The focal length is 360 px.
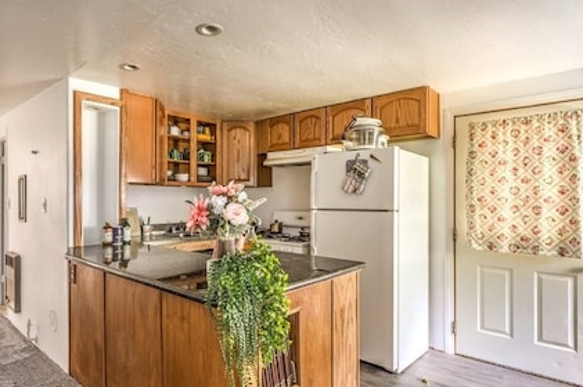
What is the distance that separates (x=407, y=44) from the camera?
94.5 inches

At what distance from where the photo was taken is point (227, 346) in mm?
1352

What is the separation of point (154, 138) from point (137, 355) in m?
2.11

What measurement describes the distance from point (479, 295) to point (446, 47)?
2064mm

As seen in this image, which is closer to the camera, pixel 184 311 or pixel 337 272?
pixel 184 311

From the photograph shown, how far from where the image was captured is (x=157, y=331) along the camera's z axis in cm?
173

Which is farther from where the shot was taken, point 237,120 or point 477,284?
point 237,120

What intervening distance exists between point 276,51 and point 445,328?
276 centimetres

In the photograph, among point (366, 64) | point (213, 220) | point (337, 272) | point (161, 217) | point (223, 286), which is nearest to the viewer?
point (223, 286)

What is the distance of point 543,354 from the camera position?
3.10 metres

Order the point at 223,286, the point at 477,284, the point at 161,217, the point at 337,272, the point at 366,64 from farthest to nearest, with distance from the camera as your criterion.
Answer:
the point at 161,217 > the point at 477,284 > the point at 366,64 > the point at 337,272 > the point at 223,286

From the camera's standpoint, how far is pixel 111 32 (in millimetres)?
1906

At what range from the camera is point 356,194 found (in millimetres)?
3089

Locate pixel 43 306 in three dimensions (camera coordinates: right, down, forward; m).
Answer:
(-2.12, 0.97, 2.78)

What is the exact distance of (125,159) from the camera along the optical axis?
302 cm

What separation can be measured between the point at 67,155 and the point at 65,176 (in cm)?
16

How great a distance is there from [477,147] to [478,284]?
3.77 ft

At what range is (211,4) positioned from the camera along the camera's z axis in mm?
1721

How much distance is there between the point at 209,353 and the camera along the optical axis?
4.96 feet

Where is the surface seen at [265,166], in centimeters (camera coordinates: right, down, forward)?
(-36, -32, 447)

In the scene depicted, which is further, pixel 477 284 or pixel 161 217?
pixel 161 217

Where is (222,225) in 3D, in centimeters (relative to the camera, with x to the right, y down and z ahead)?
(-32, 15, 160)

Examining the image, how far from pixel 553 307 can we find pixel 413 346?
1.03 m
